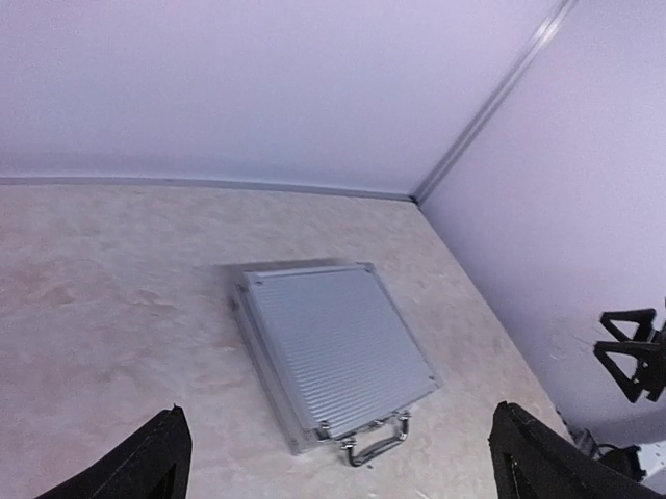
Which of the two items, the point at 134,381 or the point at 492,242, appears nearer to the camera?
the point at 134,381

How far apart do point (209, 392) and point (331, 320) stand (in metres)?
0.162

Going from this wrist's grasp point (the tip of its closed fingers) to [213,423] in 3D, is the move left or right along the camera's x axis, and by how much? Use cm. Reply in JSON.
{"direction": "left", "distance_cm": 12.4}

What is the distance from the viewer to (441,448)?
44.1cm

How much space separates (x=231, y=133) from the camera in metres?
0.548

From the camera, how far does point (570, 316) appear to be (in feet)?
2.213

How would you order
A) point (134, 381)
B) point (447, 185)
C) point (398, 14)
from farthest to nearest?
point (447, 185) > point (398, 14) > point (134, 381)

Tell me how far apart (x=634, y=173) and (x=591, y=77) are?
0.227 metres

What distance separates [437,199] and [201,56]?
27.69 inches

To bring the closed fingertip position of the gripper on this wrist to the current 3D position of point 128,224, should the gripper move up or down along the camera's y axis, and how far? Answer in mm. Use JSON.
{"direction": "up", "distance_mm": 86}

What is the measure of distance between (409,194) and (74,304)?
2.721ft

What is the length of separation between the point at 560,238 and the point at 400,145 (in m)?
0.411

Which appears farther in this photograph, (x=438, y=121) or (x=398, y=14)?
(x=438, y=121)

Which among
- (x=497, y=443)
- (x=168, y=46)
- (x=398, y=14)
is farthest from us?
(x=398, y=14)

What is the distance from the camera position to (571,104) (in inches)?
25.27

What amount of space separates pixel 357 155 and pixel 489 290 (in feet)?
1.480

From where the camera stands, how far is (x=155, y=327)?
37.1 centimetres

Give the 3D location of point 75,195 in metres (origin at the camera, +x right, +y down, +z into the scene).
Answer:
(-0.359, -0.076, 0.419)

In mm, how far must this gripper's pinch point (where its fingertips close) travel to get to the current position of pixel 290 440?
301

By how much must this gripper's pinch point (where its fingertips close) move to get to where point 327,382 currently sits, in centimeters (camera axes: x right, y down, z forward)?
(-0.9, 8.5, 27.0)

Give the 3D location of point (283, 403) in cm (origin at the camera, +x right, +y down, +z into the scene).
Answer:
(-5.2, 15.9, 35.6)

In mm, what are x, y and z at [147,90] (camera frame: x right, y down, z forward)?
(-248, -212, 413)

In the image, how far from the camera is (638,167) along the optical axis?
544 mm

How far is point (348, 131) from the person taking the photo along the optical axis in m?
0.671

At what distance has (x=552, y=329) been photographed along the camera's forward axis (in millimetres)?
710

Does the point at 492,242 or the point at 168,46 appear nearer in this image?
the point at 168,46

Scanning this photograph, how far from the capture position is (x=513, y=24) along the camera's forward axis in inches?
23.91
